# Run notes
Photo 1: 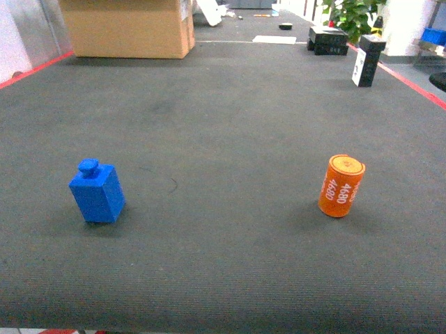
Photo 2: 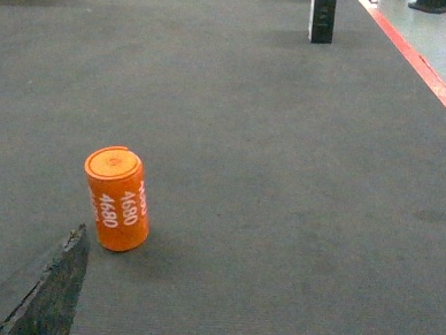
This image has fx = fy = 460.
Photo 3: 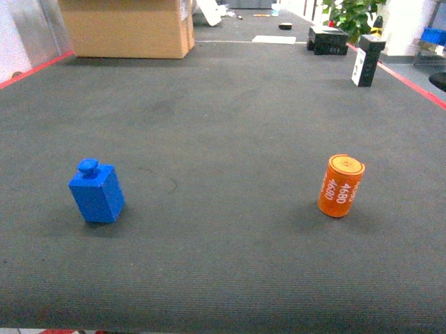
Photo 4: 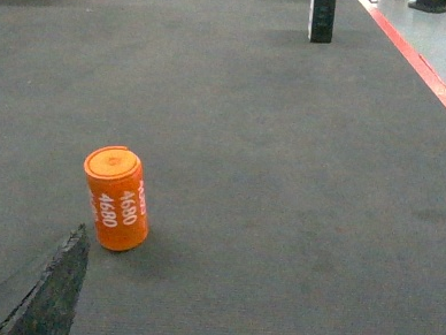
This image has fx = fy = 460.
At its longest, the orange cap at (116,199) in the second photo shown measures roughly 3.6 inches.
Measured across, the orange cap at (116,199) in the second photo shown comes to 1.7 inches.
